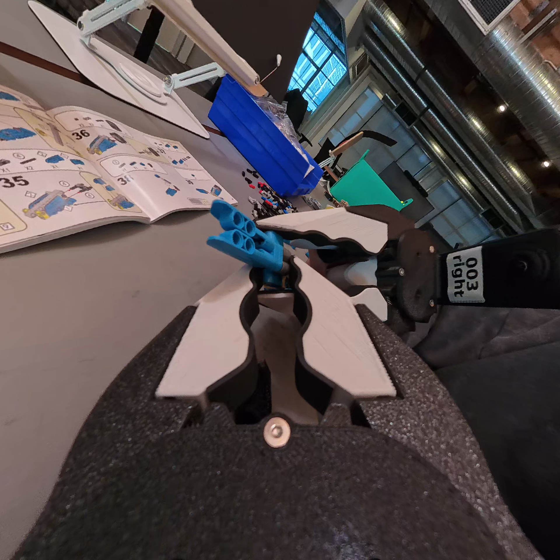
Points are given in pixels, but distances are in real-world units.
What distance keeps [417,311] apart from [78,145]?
31.2cm

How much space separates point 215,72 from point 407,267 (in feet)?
1.523

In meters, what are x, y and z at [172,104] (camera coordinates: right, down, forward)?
(-0.201, -0.328, 0.438)

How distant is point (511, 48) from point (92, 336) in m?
4.118

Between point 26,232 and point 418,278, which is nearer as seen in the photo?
point 26,232

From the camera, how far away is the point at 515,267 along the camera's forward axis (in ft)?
0.458

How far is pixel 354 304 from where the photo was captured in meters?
0.096

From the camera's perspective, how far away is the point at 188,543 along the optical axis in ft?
0.124

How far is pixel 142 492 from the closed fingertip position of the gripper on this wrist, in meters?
0.124

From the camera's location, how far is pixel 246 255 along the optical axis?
0.103 m

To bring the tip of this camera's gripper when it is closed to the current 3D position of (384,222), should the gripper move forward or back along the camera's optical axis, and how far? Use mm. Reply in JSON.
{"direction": "forward", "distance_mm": 19}

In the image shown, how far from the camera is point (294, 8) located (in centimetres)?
43.1

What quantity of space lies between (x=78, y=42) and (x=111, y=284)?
0.409 meters

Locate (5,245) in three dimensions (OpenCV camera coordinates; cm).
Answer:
(-14.3, -1.8, 12.3)

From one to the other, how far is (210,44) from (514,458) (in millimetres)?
615

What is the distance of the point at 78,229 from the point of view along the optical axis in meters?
0.153

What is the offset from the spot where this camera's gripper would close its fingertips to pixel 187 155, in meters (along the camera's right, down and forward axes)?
(-0.139, -0.172, 0.201)

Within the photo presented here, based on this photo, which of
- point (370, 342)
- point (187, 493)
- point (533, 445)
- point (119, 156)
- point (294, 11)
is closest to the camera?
point (187, 493)

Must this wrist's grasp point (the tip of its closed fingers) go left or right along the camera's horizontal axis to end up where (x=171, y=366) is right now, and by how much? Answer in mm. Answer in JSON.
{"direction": "left", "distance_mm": 32}

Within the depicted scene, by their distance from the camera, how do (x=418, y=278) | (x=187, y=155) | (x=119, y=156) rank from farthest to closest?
(x=187, y=155) > (x=119, y=156) > (x=418, y=278)

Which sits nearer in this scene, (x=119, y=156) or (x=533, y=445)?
(x=119, y=156)

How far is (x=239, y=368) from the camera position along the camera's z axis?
0.227 ft

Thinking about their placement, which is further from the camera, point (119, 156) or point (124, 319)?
point (119, 156)

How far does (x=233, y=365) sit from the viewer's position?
0.070m

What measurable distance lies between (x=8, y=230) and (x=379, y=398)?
0.633ft

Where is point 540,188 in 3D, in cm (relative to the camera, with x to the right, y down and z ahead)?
(442.5, -155.7, 398.9)

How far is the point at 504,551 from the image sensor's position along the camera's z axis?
0.130 feet
